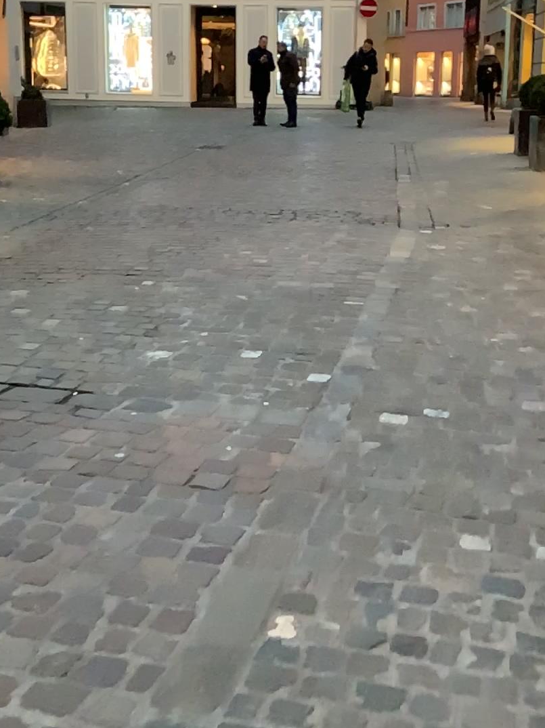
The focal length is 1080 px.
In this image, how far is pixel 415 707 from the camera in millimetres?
2145

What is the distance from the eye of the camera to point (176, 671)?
225 cm

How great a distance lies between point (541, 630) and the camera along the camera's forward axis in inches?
95.1

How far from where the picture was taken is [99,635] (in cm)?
237

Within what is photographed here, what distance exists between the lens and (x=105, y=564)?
2.66 m

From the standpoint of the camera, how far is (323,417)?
3.71 metres

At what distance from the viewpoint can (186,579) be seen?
8.55 ft

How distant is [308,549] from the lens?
2.78 metres

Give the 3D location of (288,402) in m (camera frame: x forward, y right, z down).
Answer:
(3.84, 0.06, 0.13)

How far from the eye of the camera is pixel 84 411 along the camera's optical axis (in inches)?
144
